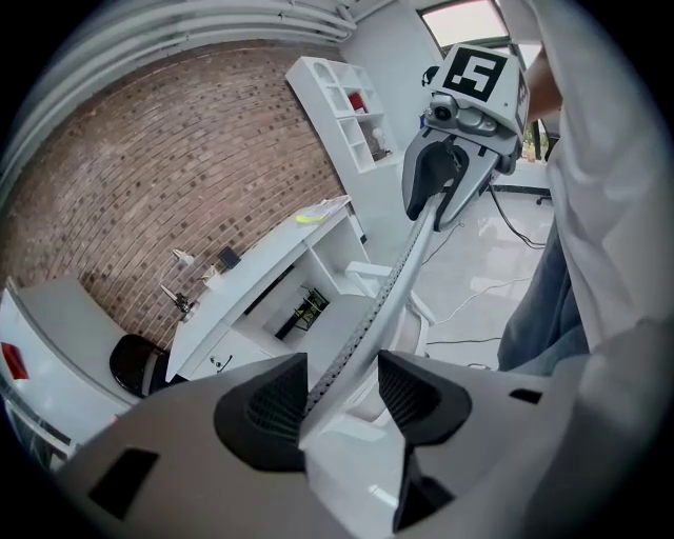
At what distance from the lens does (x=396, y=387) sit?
0.088 m

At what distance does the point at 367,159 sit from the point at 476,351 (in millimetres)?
1760

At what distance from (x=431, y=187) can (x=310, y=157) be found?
58.34 inches

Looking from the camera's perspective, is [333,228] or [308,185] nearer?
[333,228]

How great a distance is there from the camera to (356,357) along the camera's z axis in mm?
93

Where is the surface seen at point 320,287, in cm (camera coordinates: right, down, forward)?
(-14.9, 12.4, 119.5)

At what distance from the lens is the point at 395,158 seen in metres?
1.286

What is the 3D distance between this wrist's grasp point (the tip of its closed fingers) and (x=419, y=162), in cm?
20.0

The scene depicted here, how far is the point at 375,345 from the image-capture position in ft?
0.318

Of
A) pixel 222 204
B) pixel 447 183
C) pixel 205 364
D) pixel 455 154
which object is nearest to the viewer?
pixel 455 154

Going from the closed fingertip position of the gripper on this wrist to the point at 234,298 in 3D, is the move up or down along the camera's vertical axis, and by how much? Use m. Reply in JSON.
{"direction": "down", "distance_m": 0.056}

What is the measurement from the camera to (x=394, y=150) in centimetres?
171.9

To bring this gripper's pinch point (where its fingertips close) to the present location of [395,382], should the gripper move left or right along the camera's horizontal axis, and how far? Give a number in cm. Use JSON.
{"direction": "right", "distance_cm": 2.8}

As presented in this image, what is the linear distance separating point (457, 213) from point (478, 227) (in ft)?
5.273

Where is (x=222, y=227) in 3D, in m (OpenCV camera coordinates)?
(-0.796, -0.297, 0.915)

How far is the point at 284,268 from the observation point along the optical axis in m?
0.693

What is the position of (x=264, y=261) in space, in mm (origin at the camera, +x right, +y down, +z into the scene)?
(-350, -47, 698)

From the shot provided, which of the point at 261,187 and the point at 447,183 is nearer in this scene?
the point at 447,183

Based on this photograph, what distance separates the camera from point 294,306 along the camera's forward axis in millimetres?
1339

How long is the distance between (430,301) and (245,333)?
43.42 inches

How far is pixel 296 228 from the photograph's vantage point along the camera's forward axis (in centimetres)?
83.0

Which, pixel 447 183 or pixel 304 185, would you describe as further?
pixel 304 185

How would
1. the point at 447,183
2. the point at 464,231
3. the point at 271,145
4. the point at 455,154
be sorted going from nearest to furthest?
the point at 455,154 < the point at 447,183 < the point at 271,145 < the point at 464,231

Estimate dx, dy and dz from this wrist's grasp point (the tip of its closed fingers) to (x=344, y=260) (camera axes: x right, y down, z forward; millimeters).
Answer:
(30, -145, 1198)

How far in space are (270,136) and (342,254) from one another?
3.713 feet

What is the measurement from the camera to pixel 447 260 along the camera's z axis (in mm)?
1121

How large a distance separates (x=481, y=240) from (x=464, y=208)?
1.445 m
